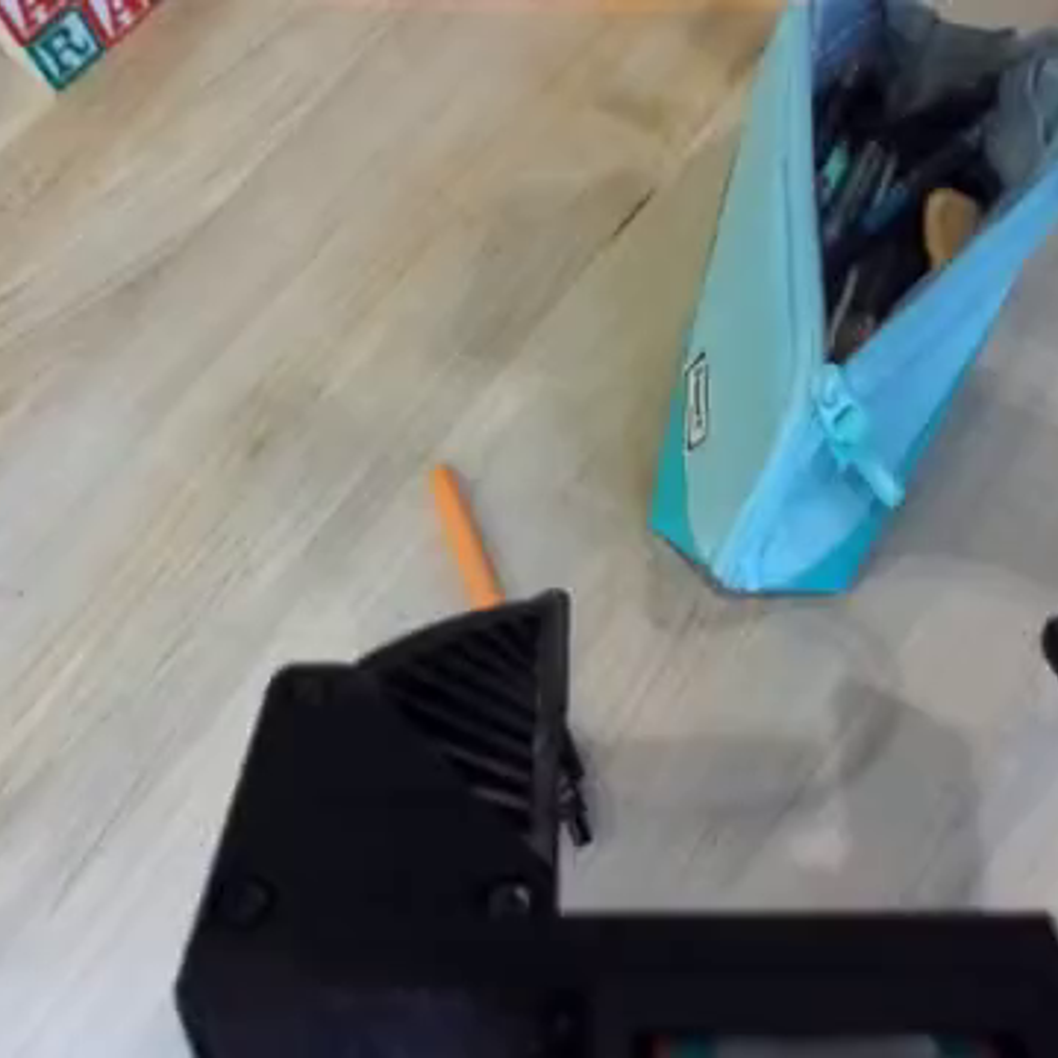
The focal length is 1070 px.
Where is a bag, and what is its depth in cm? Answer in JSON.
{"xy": [800, 430], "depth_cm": 31.8}
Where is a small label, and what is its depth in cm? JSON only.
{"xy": [697, 368], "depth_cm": 37.4}
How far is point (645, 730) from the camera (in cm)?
38.3
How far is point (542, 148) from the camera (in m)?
0.447
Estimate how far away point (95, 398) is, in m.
0.417
